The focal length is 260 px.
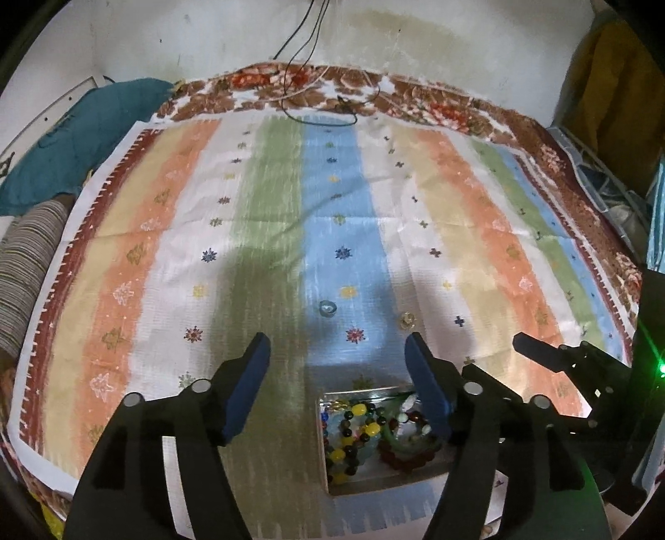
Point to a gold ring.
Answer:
(406, 319)

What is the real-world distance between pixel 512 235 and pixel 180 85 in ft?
3.633

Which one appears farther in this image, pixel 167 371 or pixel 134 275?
pixel 134 275

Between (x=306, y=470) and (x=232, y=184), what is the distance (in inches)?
17.03

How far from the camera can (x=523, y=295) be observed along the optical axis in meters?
0.349

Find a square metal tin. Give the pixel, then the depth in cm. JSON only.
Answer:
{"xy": [358, 393], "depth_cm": 20.7}

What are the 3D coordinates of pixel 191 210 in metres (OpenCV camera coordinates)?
(-0.235, -0.102, 0.357)

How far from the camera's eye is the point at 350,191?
0.419 m

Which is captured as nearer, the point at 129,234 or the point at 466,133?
the point at 129,234

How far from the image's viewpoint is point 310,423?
0.735ft

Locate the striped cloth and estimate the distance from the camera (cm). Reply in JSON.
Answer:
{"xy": [270, 200], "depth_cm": 38.8}

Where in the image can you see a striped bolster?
(29,266)

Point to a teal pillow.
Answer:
[83, 137]

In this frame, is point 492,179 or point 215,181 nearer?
point 215,181

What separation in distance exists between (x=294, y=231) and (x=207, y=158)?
0.281 m

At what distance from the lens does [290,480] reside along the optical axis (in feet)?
0.598

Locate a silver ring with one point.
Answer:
[327, 308]

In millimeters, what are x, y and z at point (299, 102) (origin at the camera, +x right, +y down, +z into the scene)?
(-107, -496, 615)

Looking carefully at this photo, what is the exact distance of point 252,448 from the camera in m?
0.196

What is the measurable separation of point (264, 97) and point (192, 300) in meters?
0.650

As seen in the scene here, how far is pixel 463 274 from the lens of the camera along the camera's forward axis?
1.154 feet

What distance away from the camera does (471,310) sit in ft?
1.045

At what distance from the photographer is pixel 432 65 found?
675 millimetres
